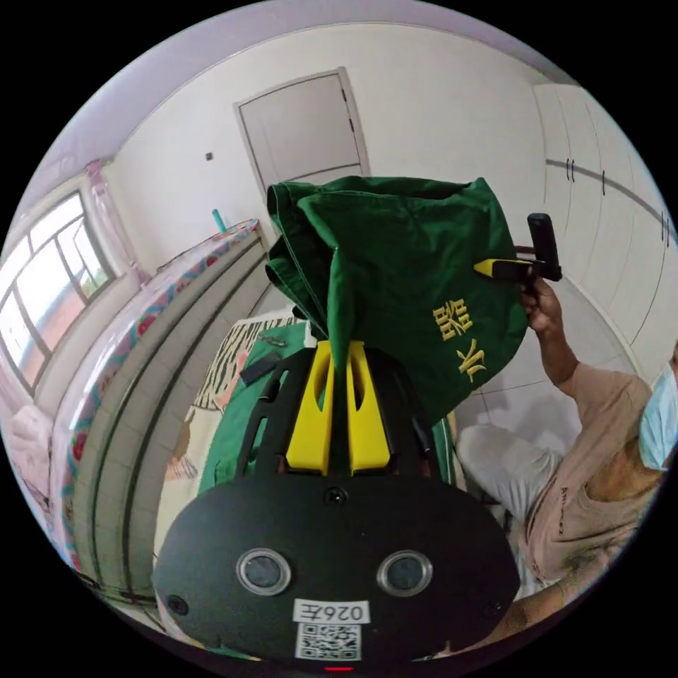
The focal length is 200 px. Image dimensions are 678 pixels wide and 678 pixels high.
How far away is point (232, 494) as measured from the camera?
0.043 metres

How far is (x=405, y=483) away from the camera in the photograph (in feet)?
0.161

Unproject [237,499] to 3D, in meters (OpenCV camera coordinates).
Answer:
(-0.031, 0.045, 0.042)

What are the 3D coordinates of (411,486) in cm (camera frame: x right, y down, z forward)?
(2.0, 4.2, 4.8)

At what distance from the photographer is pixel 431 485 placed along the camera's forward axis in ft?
0.157

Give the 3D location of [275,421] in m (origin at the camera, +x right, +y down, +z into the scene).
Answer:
(-0.027, 0.030, 0.073)

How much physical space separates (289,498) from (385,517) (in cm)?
2.7

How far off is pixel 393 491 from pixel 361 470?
16 mm

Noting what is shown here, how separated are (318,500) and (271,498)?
14 millimetres

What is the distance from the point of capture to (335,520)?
1.59 inches

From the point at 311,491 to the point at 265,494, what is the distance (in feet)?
0.045

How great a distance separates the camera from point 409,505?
43 millimetres

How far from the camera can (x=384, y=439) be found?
68 millimetres

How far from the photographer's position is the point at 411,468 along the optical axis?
5.8 cm

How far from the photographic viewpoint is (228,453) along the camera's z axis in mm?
425

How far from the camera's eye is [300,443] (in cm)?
6.6

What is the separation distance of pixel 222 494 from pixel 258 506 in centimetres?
1.2
